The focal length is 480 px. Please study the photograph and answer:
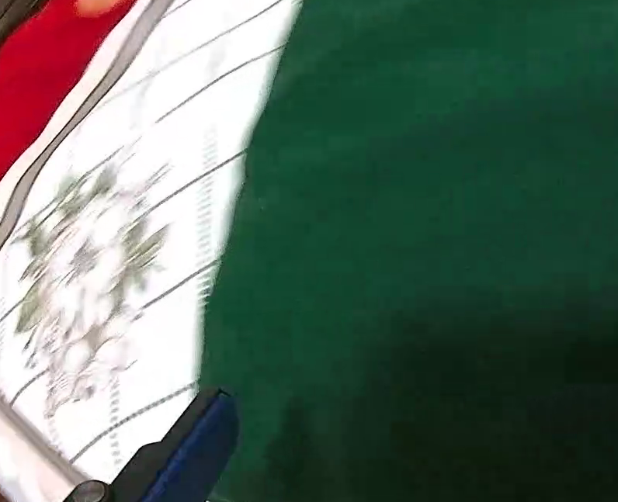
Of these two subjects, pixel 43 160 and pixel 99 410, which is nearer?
pixel 99 410

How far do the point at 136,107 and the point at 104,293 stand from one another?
0.413ft

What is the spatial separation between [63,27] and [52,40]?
16 millimetres

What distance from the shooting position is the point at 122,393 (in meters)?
0.240

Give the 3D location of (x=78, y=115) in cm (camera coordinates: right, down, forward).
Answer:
(-18.2, -9.9, 32.4)

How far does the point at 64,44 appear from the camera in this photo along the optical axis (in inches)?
14.23

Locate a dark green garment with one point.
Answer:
(490,223)

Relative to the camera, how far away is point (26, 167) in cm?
32.2

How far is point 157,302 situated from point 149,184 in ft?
0.239

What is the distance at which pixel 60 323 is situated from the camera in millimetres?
265

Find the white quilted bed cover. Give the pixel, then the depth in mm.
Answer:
(101,223), 279 mm

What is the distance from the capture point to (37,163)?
1.049ft

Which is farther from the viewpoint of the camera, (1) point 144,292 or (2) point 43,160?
(2) point 43,160

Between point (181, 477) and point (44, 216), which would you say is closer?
point (181, 477)

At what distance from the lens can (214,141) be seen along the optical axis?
279 millimetres

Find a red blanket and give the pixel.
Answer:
[39, 51]

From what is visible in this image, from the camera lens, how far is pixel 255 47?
0.301 m

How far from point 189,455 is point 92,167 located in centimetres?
26.2

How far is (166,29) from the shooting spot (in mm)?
326

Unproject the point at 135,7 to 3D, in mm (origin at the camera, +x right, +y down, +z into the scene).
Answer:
(-158, -198, 346)
